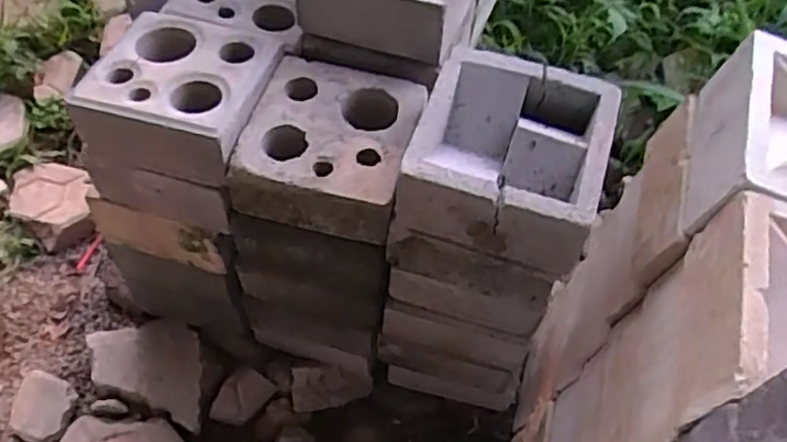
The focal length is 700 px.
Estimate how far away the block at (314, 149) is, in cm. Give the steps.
Endpoints: (240, 135), (398, 174)
Physical size ≈ 20.6 cm
Size in the image = √((398 − 240)² + (174 − 135)²) = 163 px
Depth = focal length × physical size ÷ size in the image = 700 × 20.6 ÷ 163 = 88.5 cm
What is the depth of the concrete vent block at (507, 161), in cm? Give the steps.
Endpoints: (541, 64), (479, 251)
Physical size ≈ 22.3 cm
Size in the image = √((541 − 479)² + (251 − 64)²) = 197 px
Depth = focal length × physical size ÷ size in the image = 700 × 22.3 ÷ 197 = 79.2 cm
